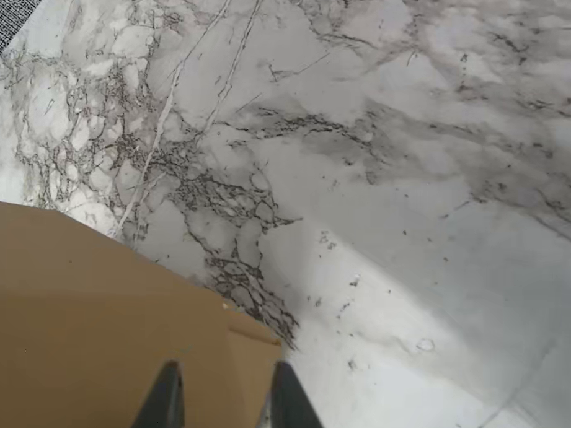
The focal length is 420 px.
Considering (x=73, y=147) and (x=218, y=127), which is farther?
(x=73, y=147)

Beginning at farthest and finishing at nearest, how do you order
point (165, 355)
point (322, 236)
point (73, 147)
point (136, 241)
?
point (73, 147) > point (136, 241) > point (322, 236) > point (165, 355)

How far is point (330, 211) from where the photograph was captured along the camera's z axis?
0.220m

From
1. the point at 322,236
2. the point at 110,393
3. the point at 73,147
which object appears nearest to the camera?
the point at 110,393

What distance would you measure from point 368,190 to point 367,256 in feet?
0.101

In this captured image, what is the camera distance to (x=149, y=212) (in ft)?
0.912

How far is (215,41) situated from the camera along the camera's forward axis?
1.020 ft

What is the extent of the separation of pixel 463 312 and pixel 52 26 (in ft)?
1.705

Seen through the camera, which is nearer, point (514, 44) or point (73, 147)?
point (514, 44)

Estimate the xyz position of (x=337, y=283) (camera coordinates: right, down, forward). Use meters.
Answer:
(0.023, 0.029, 0.206)

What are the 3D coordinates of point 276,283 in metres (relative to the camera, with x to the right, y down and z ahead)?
(-0.006, 0.032, 0.220)

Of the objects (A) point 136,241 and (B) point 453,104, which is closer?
(B) point 453,104

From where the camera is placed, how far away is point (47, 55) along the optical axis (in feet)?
1.439

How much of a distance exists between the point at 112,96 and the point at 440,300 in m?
0.301

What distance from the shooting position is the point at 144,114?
1.046ft

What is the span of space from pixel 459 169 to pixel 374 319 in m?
0.073

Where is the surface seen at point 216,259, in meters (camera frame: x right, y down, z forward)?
(-0.041, 0.023, 0.241)

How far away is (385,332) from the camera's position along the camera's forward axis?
0.191 metres

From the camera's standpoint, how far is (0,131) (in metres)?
0.425

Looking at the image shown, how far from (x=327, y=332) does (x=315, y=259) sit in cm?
3.2

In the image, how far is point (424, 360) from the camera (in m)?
0.181

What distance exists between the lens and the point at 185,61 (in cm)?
31.9

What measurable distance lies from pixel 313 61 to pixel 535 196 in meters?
0.139
